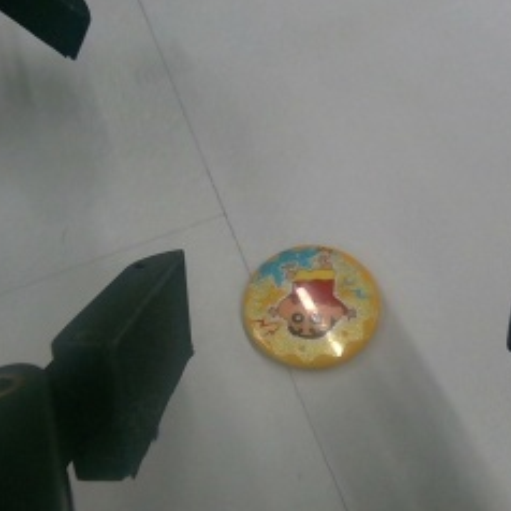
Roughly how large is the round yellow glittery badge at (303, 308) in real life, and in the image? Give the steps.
True size ≈ 4.2 cm
Edges: (243, 308), (378, 308)
Apparent size = 378 - 243 = 135 px
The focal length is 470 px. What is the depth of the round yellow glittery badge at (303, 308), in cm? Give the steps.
Distance = focal length * true size / apparent size = 470 * 4.2 / 135 = 14.6 cm
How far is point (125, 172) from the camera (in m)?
0.186
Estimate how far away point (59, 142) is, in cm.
19.7
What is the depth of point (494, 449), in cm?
12.8
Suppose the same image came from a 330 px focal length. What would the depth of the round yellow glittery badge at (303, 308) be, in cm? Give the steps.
Distance = focal length * true size / apparent size = 330 * 4.2 / 135 = 10.3 cm
